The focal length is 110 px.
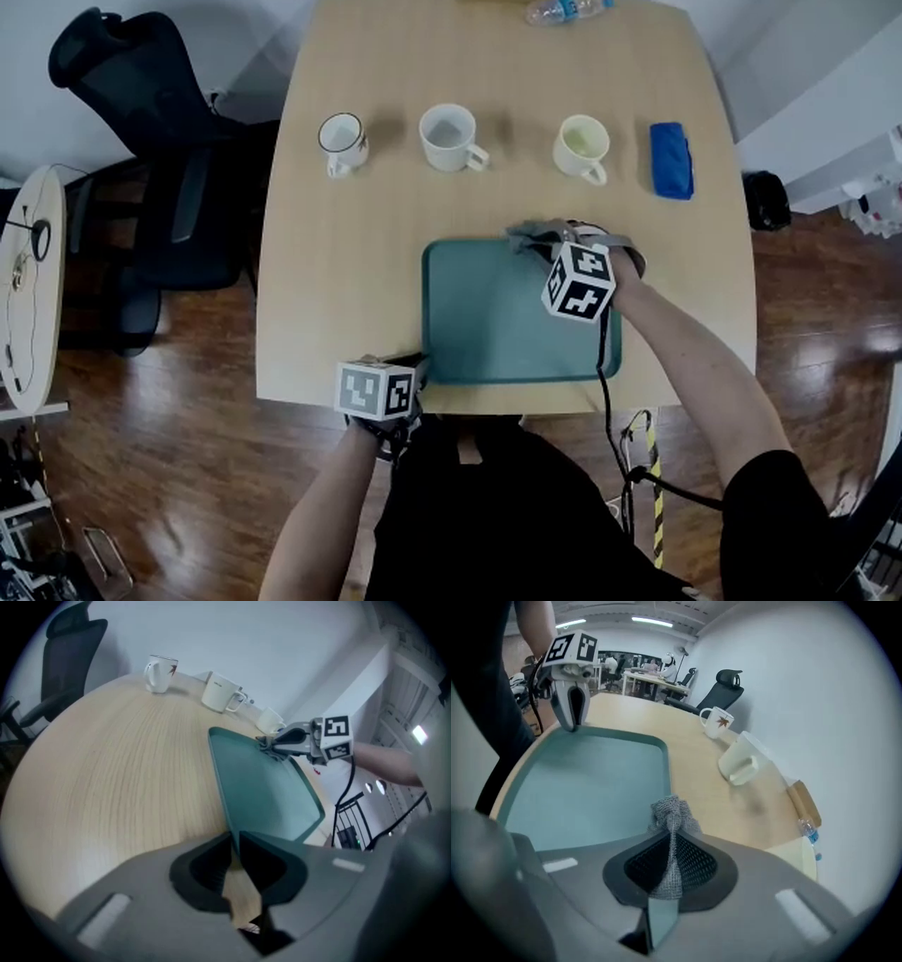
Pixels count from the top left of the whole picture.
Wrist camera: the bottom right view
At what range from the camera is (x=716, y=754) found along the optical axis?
28.6 centimetres

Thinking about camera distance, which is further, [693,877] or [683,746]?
[683,746]

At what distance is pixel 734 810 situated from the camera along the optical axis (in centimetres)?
18.1

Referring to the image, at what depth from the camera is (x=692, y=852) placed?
74 millimetres

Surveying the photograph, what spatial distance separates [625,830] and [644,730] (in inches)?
8.76

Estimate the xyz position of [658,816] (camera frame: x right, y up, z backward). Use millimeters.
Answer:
(-21, -46, -125)

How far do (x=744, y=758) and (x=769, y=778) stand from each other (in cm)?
31.1

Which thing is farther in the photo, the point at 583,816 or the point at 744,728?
the point at 744,728

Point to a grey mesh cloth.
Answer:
[672, 811]

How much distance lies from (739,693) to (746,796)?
0.820 meters

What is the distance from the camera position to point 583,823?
96 millimetres

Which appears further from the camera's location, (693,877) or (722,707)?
(722,707)

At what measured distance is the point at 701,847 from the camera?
68mm

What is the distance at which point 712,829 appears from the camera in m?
0.145

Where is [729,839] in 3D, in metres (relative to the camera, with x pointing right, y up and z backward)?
(0.084, -0.096, -0.143)

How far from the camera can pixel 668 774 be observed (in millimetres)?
164

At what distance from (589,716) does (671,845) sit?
343 millimetres

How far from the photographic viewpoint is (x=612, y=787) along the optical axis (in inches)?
5.31
